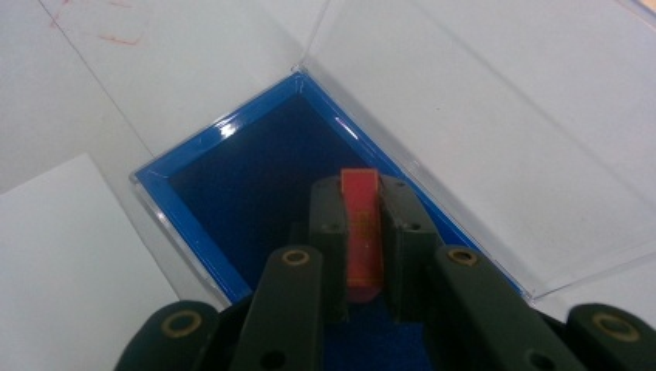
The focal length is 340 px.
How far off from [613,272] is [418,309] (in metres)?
0.134

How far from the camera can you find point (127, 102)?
15.4cm

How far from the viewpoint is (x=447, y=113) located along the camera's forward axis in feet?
0.570

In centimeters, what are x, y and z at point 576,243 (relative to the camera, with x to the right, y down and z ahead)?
(11.6, 2.7, 15.5)

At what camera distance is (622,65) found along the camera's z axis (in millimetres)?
204

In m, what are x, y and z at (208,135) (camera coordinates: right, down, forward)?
(-0.048, -0.020, 0.134)

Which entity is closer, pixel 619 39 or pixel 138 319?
pixel 138 319

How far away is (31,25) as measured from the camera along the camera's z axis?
163 millimetres

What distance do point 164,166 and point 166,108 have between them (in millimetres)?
41

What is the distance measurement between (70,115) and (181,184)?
7.1 cm

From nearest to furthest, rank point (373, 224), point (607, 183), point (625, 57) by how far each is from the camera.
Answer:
1. point (373, 224)
2. point (607, 183)
3. point (625, 57)

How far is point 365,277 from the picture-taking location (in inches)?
3.40

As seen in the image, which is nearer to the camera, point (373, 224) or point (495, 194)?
point (373, 224)

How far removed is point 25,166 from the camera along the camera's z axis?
5.44 inches

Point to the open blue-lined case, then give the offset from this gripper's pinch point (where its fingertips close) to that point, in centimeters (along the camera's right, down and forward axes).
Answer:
(192, 204), offset (-5.9, 0.1, 1.2)

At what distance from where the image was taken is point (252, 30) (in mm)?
178

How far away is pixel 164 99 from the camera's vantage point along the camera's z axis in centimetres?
15.7

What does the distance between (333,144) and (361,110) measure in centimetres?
3.6
